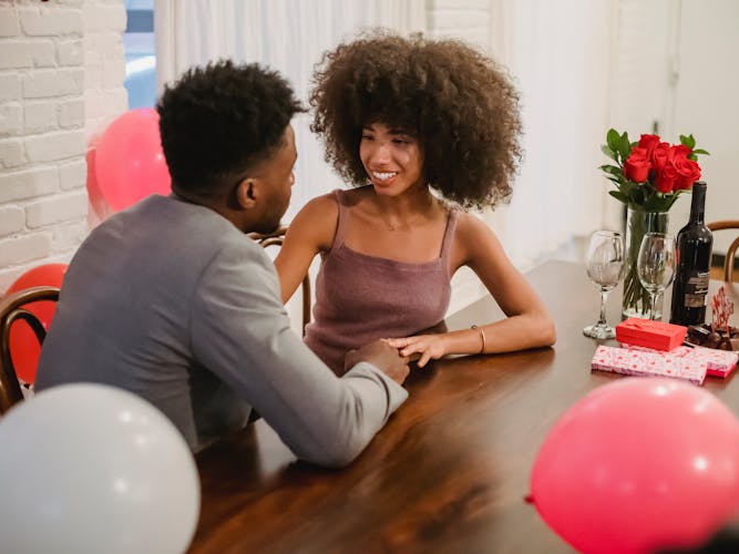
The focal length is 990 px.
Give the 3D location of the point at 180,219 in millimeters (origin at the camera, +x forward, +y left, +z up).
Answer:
(1354, 260, 78)

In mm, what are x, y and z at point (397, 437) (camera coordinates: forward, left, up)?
(1457, -41, -236)

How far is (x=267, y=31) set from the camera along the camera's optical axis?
3.04 metres

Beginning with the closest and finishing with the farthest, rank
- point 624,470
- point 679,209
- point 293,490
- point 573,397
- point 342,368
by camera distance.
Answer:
point 624,470, point 293,490, point 573,397, point 342,368, point 679,209

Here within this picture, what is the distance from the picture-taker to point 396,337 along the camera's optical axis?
200cm

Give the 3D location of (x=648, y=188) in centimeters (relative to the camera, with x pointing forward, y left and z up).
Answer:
(201, -57, 18)

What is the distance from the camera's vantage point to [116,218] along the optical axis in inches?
54.8

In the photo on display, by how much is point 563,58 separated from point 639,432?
164 inches

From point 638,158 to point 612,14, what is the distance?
365 centimetres

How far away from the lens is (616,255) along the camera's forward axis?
1944 millimetres

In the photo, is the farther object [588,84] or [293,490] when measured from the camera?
[588,84]

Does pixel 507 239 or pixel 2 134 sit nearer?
pixel 2 134

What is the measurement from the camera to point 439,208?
82.3 inches

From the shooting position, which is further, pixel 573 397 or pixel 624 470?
pixel 573 397

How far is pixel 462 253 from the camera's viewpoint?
80.7 inches

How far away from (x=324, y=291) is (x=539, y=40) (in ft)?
9.74

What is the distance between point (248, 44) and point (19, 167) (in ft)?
3.20

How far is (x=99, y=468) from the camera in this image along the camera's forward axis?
0.93 metres

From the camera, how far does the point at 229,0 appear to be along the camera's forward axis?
289cm

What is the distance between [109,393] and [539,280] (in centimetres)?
155

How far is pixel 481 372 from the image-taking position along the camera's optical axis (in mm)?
1767

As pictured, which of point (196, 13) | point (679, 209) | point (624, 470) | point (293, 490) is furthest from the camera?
point (679, 209)

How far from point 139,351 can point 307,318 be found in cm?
106
